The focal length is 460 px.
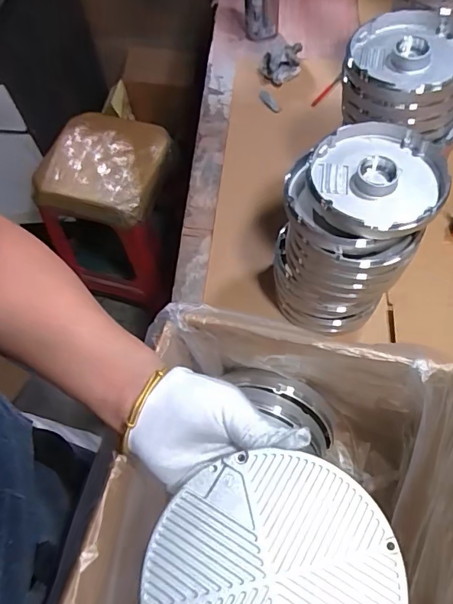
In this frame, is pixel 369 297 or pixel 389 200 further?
pixel 369 297

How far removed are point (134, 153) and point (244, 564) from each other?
992mm

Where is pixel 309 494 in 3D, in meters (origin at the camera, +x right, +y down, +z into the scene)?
(0.047, 0.111, 0.255)

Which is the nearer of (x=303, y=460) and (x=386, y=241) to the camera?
(x=303, y=460)

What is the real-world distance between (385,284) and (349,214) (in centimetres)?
10.1

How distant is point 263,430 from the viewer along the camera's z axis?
281 millimetres

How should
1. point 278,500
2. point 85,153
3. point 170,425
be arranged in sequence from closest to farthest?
1. point 278,500
2. point 170,425
3. point 85,153

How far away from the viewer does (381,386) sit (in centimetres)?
40.3

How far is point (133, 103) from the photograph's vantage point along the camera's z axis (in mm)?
1437

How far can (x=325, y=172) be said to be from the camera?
48.4 centimetres

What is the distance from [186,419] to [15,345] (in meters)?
0.143

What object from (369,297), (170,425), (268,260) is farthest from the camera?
(268,260)

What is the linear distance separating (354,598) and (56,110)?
4.605ft

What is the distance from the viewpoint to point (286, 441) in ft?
0.883

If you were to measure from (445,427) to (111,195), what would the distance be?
0.847 meters

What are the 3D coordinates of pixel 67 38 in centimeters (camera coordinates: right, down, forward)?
(-40.8, -67.7, 129.0)

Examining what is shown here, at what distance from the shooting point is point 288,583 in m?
0.233

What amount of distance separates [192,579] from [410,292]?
0.476 meters

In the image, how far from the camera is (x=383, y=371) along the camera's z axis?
374mm

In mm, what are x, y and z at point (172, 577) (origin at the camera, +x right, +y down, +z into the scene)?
(-29, 151, 243)

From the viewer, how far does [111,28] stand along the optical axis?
137.2cm

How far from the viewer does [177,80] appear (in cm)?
138.9

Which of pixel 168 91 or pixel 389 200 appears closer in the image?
pixel 389 200
